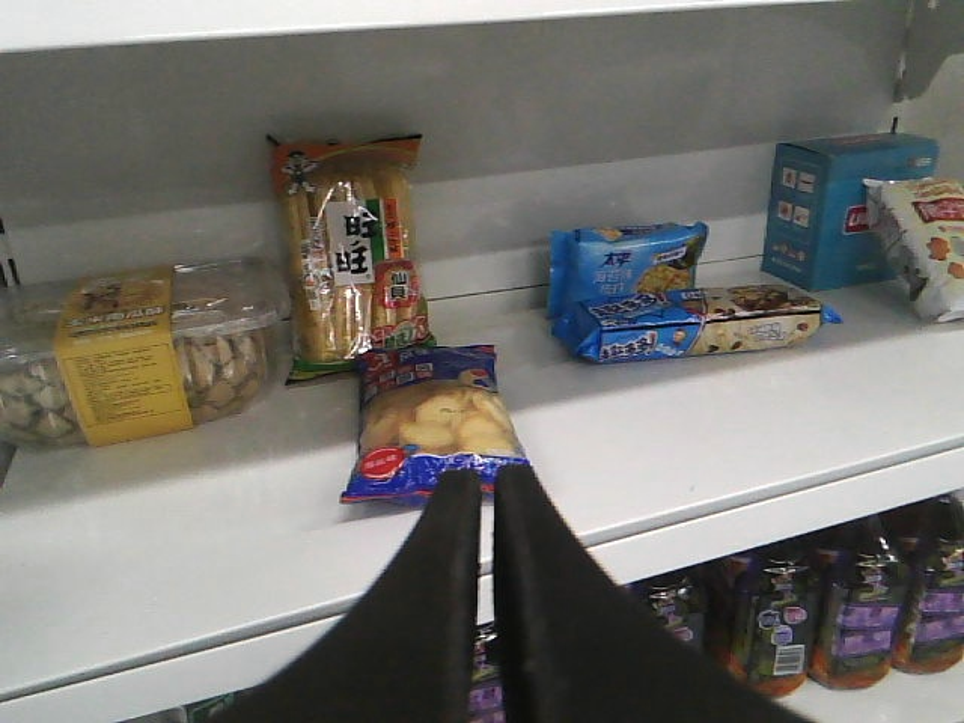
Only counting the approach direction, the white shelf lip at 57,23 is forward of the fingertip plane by 18.4 centimeters.
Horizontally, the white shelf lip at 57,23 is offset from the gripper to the left.
